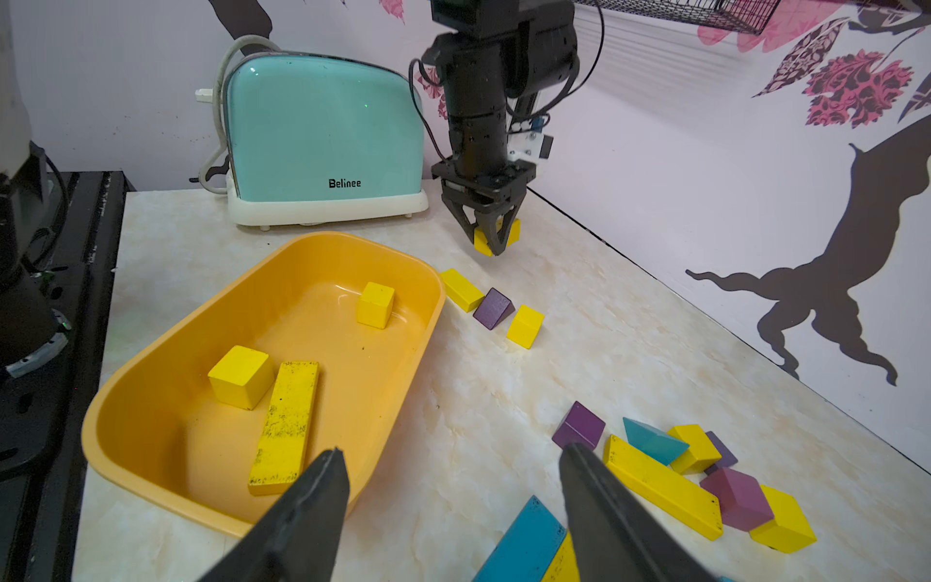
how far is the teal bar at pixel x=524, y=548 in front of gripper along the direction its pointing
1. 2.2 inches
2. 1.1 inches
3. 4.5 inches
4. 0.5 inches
1
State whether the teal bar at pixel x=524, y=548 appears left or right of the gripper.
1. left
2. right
2
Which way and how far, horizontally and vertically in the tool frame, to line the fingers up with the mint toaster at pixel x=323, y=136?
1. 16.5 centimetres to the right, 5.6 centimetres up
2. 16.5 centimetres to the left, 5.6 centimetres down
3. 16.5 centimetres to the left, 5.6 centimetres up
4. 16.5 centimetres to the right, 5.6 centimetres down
3
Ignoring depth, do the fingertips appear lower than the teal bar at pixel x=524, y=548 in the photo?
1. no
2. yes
1
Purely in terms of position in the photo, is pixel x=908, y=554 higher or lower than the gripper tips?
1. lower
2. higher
1
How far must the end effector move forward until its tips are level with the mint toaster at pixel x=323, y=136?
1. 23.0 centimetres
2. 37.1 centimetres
2
